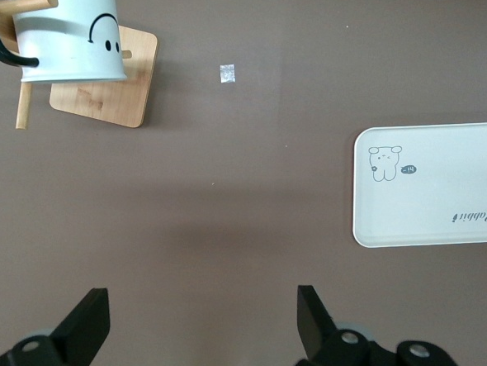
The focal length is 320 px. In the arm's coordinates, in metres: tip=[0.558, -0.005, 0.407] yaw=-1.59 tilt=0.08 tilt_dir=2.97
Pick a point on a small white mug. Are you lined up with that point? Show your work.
Small white mug: pixel (68, 41)
Spot straight below the gripper: (222, 168)
Gap right in the picture ≈ -0.110 m
Gap up in the picture ≈ 0.150 m
Picture right, in the arm's axes = (cos(yaw), sin(yaw)) = (cos(-1.59), sin(-1.59)) = (-0.019, -1.000)
Picture up, in the arm's axes = (-sin(yaw), cos(yaw)) = (1.000, -0.019)
Move = gap right × picture right + gap up × picture up = -0.110 × (-0.019, -1.000) + 0.150 × (1.000, -0.019) = (0.152, 0.107) m
Goal = tip + move = (0.558, -0.005) + (0.152, 0.107) = (0.710, 0.102) m
Length of the move = √(0.152² + 0.107²) = 0.186 m
Lined up (within 0.02 m)? 0.186 ≥ 0.02, so no
